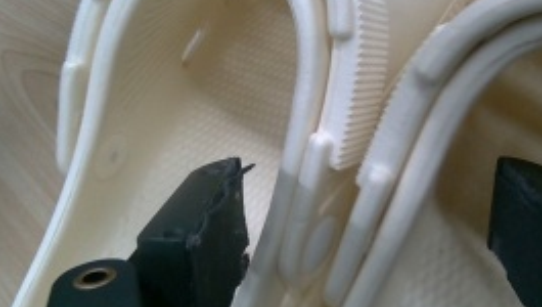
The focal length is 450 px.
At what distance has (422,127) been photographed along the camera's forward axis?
0.263 feet

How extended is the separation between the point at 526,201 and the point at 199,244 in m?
0.06

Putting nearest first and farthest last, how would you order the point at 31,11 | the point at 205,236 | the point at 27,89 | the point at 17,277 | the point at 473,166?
the point at 205,236, the point at 473,166, the point at 17,277, the point at 27,89, the point at 31,11

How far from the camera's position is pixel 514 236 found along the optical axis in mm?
84

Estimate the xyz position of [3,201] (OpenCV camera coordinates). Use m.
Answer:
(-0.130, 0.024, 0.237)

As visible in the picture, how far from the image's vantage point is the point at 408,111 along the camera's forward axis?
79mm

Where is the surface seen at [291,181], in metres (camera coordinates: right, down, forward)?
(0.005, 0.006, 0.100)

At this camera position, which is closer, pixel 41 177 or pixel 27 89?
pixel 41 177

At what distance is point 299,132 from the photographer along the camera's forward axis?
3.82 inches

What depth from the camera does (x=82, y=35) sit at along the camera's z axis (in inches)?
5.46

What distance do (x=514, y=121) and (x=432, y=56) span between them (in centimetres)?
8.2

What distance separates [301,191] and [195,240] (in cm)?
3.4

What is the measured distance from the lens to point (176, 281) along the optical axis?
0.233 feet

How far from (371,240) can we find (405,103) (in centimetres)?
3.1

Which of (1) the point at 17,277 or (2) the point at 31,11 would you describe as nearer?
(1) the point at 17,277

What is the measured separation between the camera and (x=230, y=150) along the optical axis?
0.18m

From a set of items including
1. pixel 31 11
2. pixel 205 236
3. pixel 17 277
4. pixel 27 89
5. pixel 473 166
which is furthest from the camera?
pixel 31 11

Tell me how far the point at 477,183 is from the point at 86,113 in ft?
0.41

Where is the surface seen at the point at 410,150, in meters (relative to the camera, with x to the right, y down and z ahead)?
(0.027, -0.001, 0.082)

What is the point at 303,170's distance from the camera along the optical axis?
9.7cm

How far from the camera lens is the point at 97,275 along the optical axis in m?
0.07

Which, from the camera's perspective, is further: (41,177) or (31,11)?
(31,11)
